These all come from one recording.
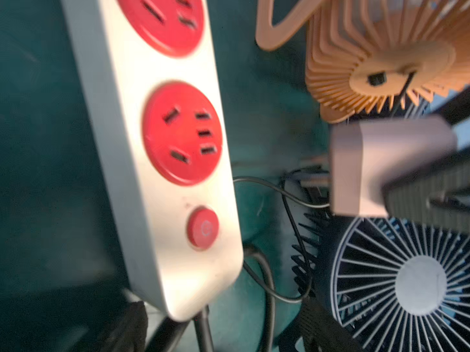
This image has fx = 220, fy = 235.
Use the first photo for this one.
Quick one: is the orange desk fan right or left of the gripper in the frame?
right
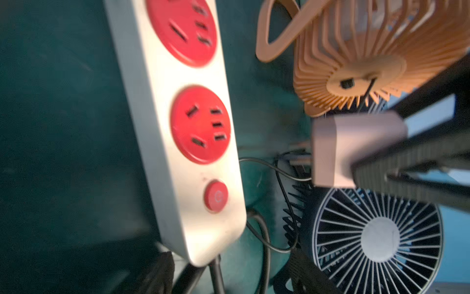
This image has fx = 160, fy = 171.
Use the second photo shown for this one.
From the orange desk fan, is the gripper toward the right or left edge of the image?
left
